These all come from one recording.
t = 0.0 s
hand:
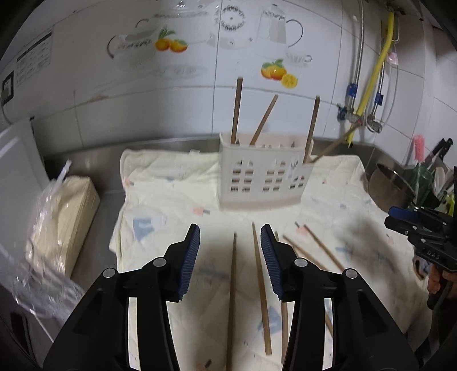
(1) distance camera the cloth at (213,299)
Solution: 207 mm
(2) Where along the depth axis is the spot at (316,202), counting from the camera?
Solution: 395 mm
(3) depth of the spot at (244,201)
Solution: 345 mm
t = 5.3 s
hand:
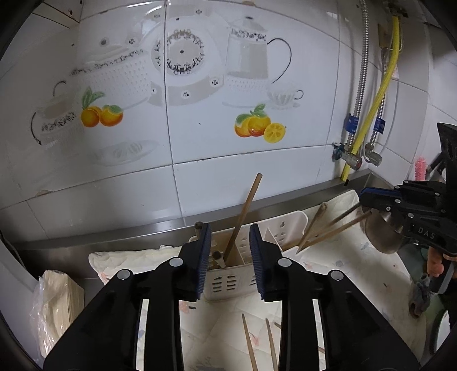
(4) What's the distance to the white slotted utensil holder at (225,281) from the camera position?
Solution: 231 mm
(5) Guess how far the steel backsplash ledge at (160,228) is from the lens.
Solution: 289 mm
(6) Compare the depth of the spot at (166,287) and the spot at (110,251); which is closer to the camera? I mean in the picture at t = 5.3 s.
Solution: The spot at (166,287)
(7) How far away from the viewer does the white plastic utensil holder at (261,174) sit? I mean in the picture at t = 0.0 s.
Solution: 310 mm
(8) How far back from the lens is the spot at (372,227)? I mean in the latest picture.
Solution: 368 mm
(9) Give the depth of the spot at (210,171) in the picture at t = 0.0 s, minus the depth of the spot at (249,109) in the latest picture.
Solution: 137 mm
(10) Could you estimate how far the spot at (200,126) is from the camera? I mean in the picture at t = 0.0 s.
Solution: 376 mm
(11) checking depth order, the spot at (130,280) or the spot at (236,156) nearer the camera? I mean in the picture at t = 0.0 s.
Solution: The spot at (130,280)
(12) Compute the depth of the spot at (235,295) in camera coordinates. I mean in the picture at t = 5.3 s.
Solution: 279 mm
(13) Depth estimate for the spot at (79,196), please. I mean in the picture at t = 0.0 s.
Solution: 264 mm
